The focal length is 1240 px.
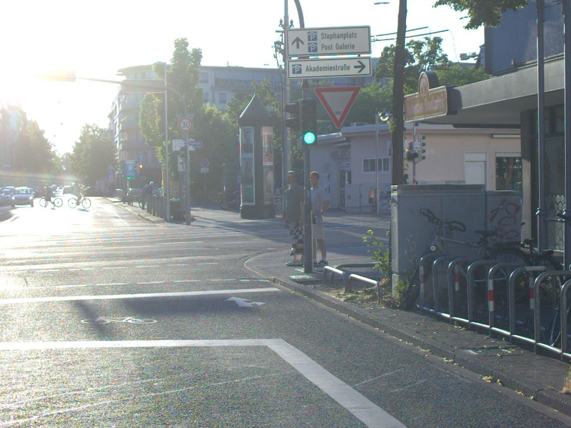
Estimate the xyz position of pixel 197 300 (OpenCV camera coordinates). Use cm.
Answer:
(-124, 120, 1744)

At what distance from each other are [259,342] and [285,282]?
27.2 ft

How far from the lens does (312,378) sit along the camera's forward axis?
10.3 metres

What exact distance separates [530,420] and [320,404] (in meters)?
1.54

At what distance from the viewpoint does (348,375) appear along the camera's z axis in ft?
34.6

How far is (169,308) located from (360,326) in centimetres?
304

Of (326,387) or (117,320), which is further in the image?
(117,320)

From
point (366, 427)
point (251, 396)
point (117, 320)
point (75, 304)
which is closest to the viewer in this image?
point (366, 427)

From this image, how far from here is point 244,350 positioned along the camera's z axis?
12.0m

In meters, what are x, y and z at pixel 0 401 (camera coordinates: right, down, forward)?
(-2.07, 1.35, 9.00)

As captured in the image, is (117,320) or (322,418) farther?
(117,320)

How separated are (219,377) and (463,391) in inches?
78.7

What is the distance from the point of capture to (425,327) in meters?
13.3

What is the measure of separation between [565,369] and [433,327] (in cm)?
303

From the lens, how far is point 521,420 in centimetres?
856

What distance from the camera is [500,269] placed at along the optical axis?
518 inches

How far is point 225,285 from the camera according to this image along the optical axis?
20.0m

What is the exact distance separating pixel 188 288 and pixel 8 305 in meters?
3.74

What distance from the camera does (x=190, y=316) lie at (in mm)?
15171

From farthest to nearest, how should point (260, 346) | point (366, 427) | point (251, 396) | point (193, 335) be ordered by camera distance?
point (193, 335)
point (260, 346)
point (251, 396)
point (366, 427)

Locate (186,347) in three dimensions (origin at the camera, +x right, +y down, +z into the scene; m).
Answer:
(-0.98, 1.30, 12.22)

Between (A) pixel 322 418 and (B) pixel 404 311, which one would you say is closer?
(A) pixel 322 418

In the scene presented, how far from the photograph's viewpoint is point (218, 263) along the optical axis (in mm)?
25517
